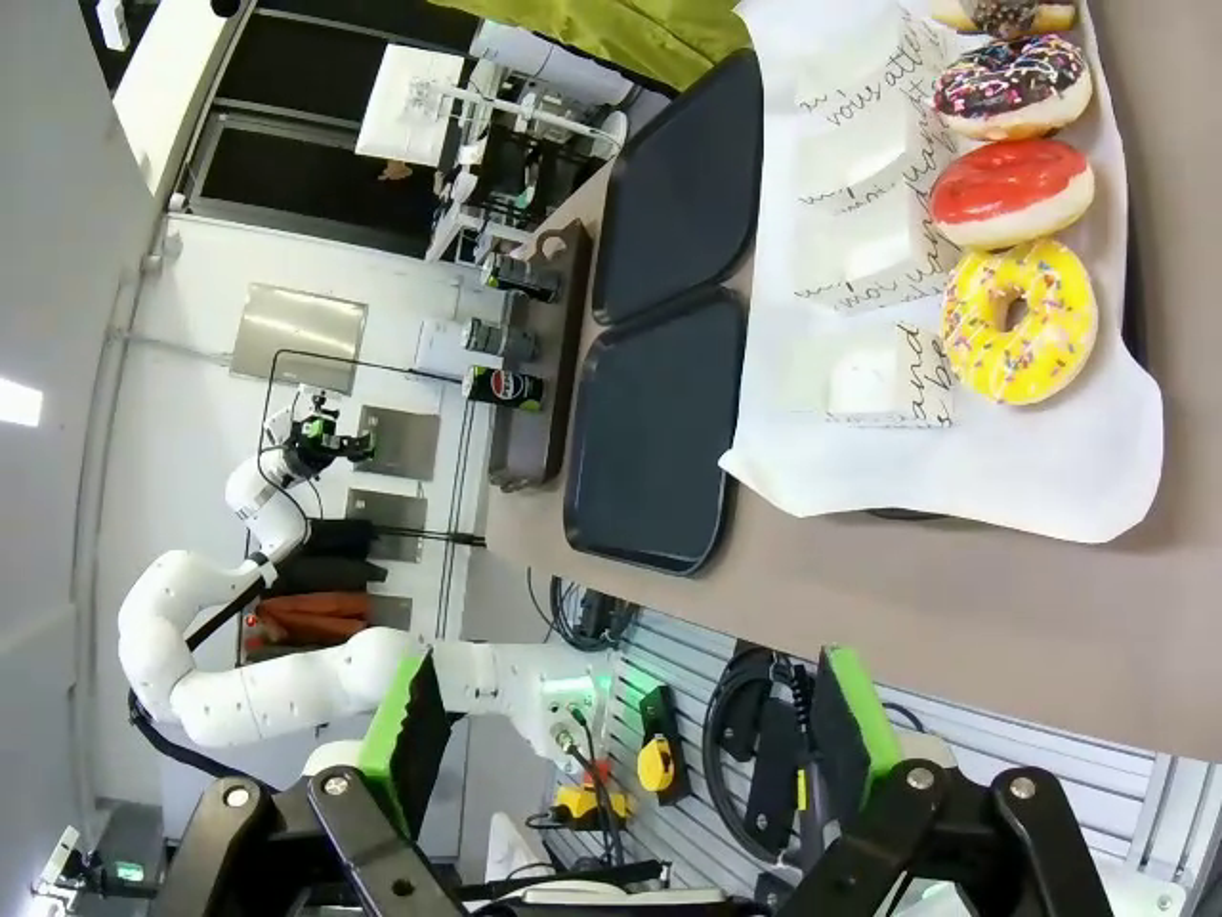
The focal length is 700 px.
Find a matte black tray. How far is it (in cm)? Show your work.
Pixel: (655, 415)
Edges: (639, 564), (666, 306)
Span in the image = √((666 − 639)² + (564 − 306)²) = 259 px
True span ≈ 26.1 cm
Depth = focal length × true span ÷ span in the image = 700 × 26.1 ÷ 259 = 70.5 cm
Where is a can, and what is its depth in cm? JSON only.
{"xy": [493, 386], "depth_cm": 104.2}
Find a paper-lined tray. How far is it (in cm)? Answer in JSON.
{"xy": [1066, 469], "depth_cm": 27.9}
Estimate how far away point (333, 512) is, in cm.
410.4
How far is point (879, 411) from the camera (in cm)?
39.0
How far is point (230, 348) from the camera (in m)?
3.878
